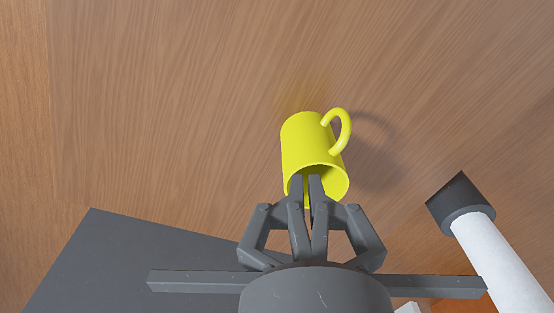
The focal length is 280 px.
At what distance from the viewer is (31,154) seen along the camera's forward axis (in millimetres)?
1243

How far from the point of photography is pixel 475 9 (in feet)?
0.95

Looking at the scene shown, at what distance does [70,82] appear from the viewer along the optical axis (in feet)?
1.08

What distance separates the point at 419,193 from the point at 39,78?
1.30 meters

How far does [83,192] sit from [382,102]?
0.47 m

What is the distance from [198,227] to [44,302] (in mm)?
329

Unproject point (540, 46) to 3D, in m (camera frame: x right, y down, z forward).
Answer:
(0.300, -0.125, 0.316)

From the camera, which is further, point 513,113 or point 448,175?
point 448,175

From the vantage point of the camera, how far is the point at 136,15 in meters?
0.29

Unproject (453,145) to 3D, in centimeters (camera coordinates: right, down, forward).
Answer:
(25.3, -1.6, 40.0)

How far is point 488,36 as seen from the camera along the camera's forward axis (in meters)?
0.31

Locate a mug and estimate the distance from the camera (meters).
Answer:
(313, 148), 0.296 meters

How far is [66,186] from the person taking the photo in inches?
16.92

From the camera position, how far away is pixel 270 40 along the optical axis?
0.999 ft

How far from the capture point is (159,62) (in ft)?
1.04

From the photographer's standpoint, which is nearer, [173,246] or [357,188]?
[357,188]

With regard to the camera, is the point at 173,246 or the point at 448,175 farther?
the point at 173,246

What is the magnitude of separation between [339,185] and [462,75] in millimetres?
202
